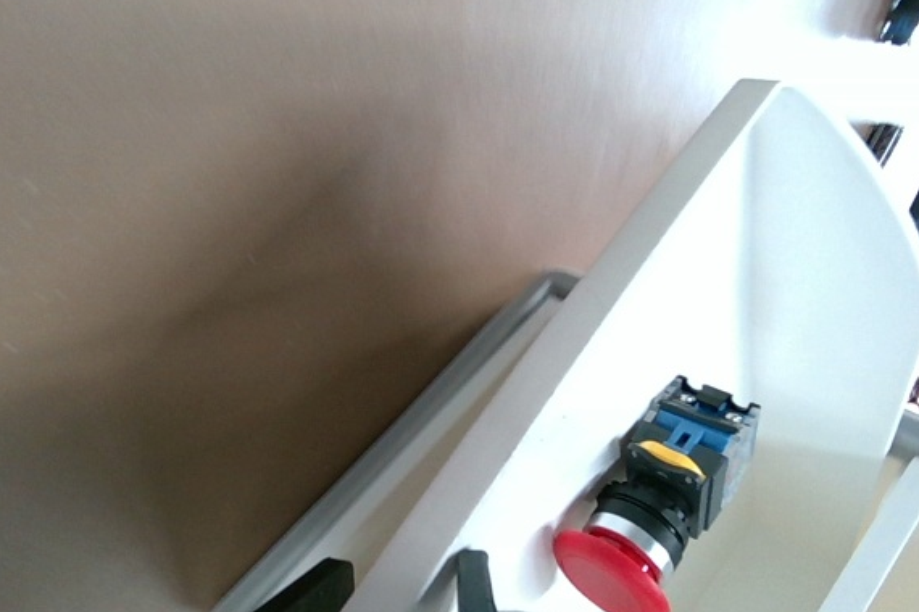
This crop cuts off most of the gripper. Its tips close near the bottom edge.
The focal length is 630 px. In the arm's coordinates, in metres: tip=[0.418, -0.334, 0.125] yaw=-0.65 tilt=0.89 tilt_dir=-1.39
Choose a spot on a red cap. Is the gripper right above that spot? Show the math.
Red cap: at (611, 572)
Spot straight below the gripper: (183, 362)
Error right in the image ≈ 0.057 m
Error up in the image ≈ -0.021 m
Image right, in the arm's axes = (cos(yaw), sin(yaw)) = (cos(-0.65), sin(-0.65)) = (0.796, -0.605)
Image up, in the arm's axes = (-sin(yaw), cos(yaw)) = (0.605, 0.796)
Move = error right * image right + error up * image up = 0.057 * (0.796, -0.605) + (-0.021) * (0.605, 0.796) = (0.033, -0.051) m
Target = tip + move = (0.418, -0.334) + (0.033, -0.051) = (0.451, -0.385) m
Distance to move = sqrt(0.033^2 + (-0.051)^2) = 0.061 m
Lined up (within 0.02 m)? 0.061 >= 0.02, so no
